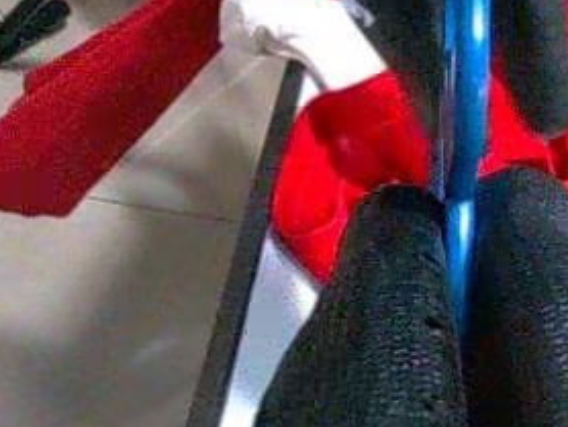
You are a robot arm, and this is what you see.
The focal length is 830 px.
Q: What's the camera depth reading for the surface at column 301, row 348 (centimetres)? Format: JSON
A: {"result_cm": 7.0}
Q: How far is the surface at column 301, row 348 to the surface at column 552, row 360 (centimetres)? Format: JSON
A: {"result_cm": 2.0}
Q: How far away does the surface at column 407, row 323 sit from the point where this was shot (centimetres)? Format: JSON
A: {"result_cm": 6.6}
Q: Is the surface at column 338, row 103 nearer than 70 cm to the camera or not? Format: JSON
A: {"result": true}
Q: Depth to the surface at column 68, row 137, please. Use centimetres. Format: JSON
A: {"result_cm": 53.5}
